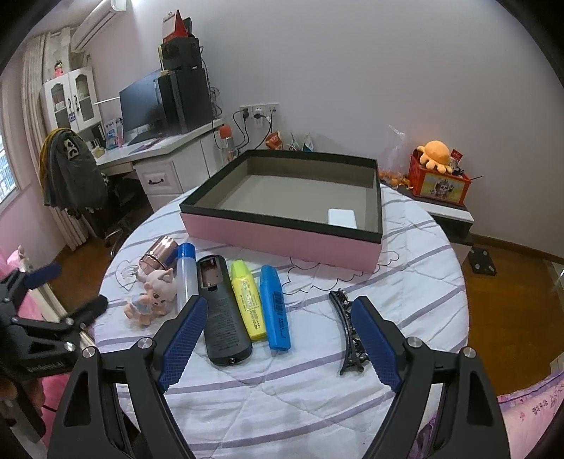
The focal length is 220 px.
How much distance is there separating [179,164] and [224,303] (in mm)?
923

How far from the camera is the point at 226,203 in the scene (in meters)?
0.386

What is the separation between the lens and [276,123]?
1.130 m

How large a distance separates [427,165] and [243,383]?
1.110 metres

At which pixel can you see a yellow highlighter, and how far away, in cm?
(249, 300), 22.1 cm

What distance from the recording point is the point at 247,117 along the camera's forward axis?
3.722 feet

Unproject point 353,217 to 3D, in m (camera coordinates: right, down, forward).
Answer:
(0.104, -0.034, 0.287)

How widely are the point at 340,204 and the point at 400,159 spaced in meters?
0.906

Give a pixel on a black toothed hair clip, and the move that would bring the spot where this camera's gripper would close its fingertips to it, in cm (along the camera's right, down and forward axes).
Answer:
[347,332], offset (6.5, 4.9, 5.7)

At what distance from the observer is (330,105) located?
96.7 centimetres

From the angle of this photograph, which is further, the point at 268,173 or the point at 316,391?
the point at 268,173

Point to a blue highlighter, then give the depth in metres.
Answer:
(276, 311), 0.205 metres

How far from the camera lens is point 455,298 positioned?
0.631 feet

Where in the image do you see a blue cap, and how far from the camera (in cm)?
[186, 251], 25.7 cm

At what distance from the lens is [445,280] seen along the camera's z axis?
21.5cm

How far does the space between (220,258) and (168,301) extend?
3.43 inches

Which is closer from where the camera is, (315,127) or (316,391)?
(316,391)

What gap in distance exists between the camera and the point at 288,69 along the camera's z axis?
893 mm

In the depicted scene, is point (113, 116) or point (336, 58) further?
point (113, 116)

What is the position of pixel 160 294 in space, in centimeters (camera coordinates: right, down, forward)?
(-13.0, 5.9, 21.2)

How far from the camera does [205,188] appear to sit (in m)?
0.346
